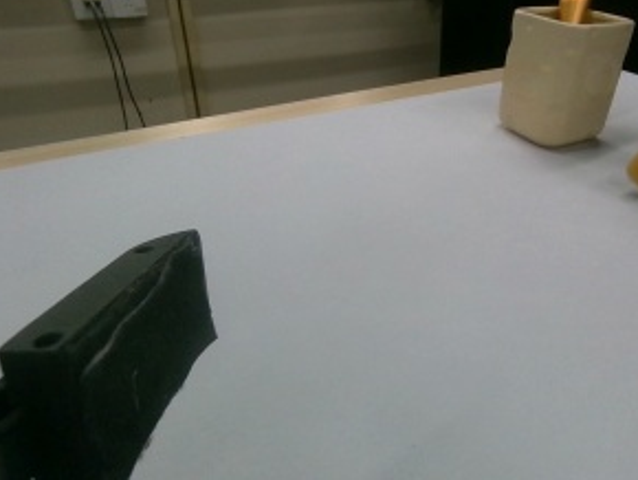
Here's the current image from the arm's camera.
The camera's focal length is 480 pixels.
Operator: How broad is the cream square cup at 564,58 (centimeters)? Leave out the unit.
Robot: 9.7
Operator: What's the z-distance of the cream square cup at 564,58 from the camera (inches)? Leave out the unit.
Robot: 15.2
